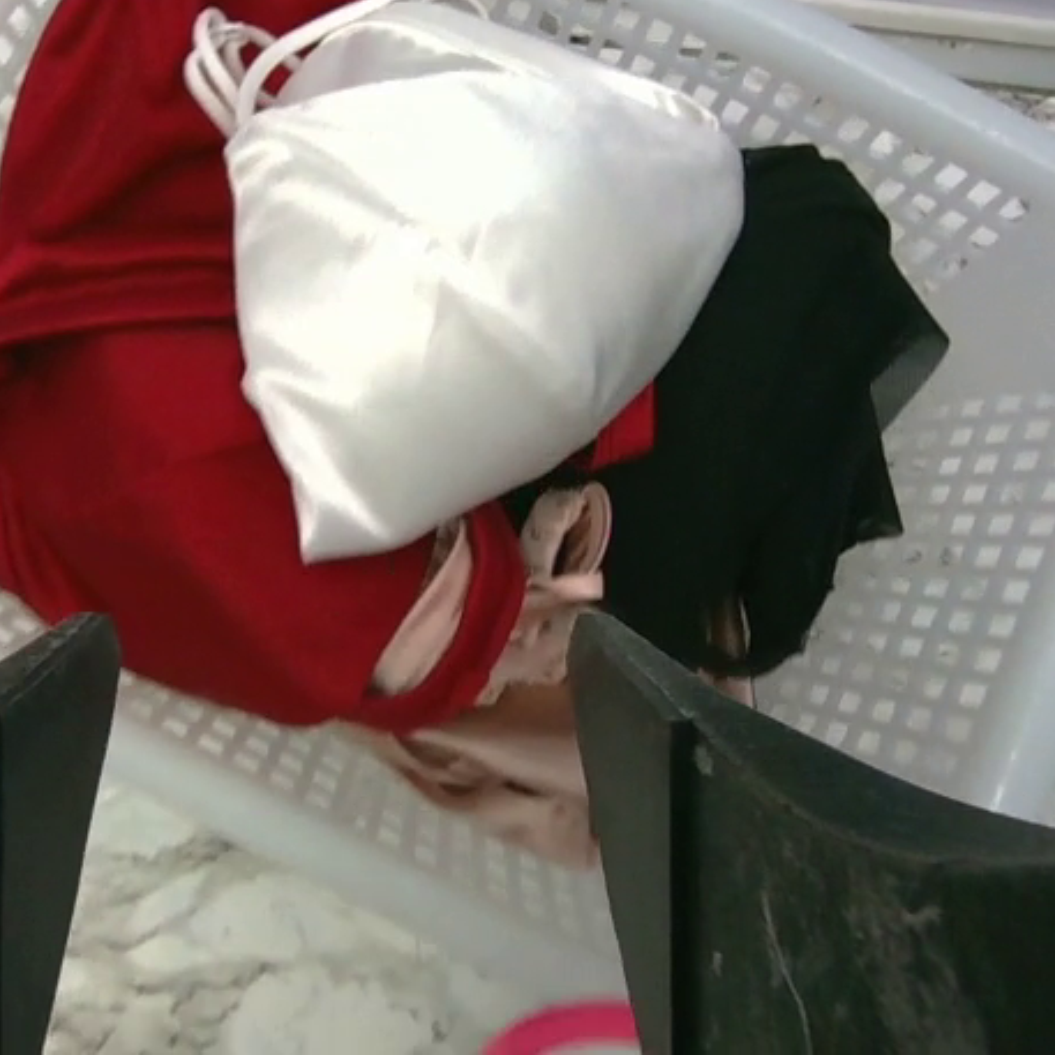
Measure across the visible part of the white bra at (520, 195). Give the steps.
Real size: about 12.8 cm
Edge pixels: (237, 294), (719, 127)
Apparent size = sqrt((719 - 237)^2 + (294 - 127)^2) = 510 px
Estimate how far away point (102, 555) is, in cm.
24.4
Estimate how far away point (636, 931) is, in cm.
11.4
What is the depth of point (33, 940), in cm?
11.3
